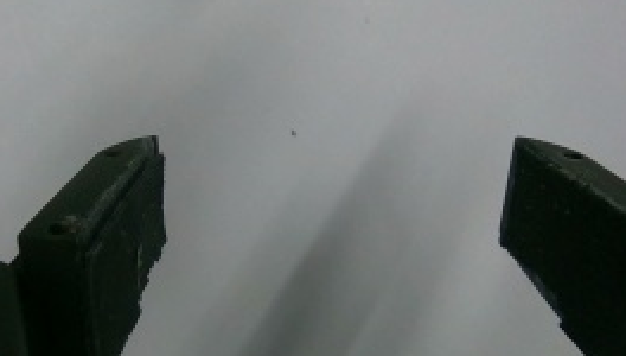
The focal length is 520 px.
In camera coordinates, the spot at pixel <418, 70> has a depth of 16.8 cm.
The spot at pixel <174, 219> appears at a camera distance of 15.0 cm.
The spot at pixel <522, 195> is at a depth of 9.4 cm.
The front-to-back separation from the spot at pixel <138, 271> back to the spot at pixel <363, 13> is 8.8 cm.
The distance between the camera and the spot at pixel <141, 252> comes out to 8.5 cm.
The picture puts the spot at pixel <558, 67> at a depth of 17.2 cm.
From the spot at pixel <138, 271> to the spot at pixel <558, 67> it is 15.0 cm.
